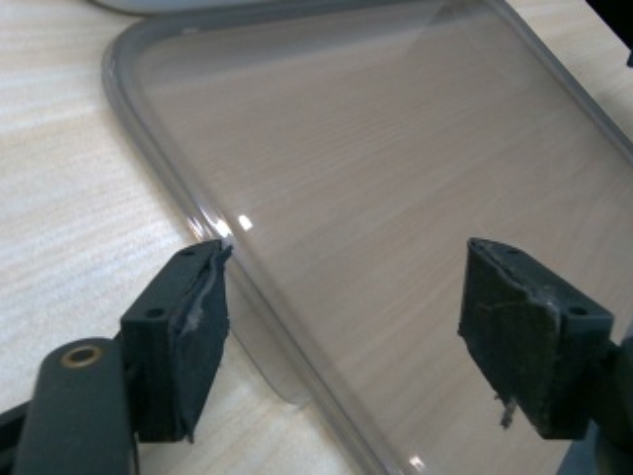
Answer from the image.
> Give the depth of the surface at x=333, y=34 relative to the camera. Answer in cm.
approx. 22.7 cm
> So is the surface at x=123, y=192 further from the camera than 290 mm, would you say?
no
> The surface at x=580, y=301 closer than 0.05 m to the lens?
no
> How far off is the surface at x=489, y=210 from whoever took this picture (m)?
approx. 0.218 m
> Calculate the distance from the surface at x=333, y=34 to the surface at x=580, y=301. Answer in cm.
approx. 19.8 cm
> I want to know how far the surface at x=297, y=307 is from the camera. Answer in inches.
approx. 5.5 in
